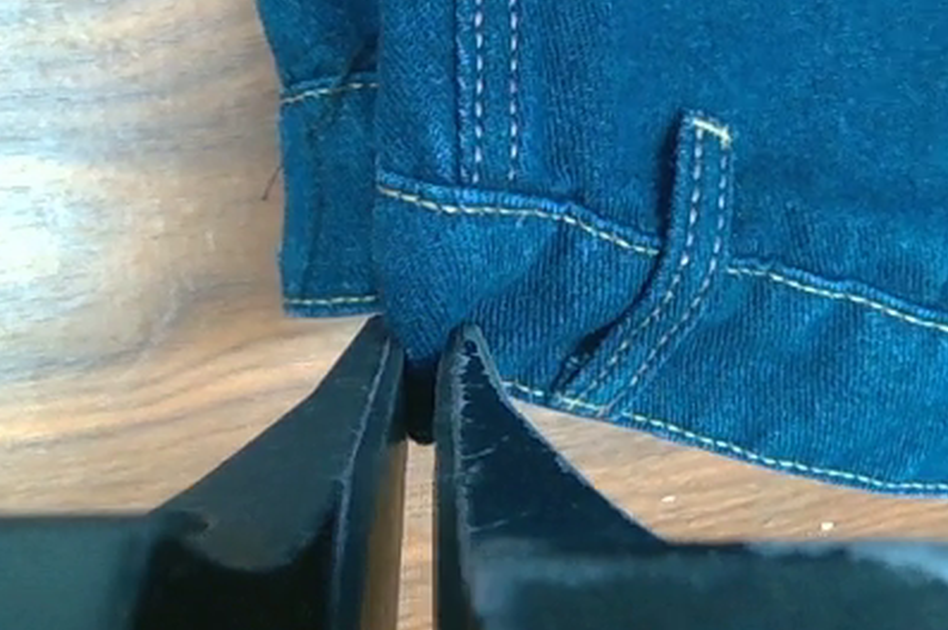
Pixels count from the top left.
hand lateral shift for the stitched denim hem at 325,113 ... left 2 centimetres
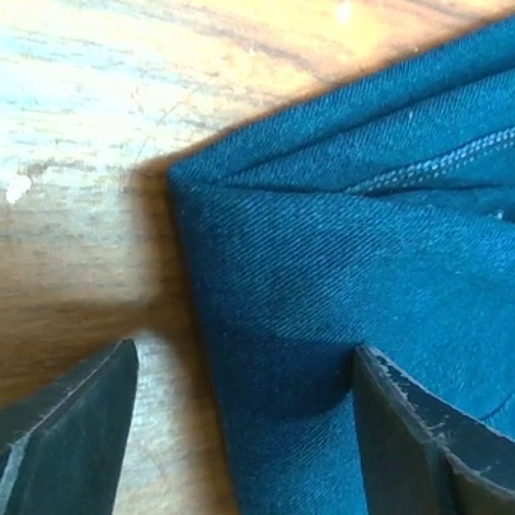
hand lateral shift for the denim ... right 5 centimetres
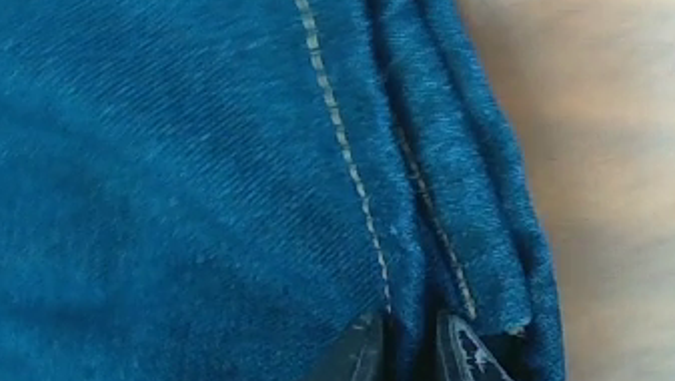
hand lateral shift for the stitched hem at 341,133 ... left 1 centimetre
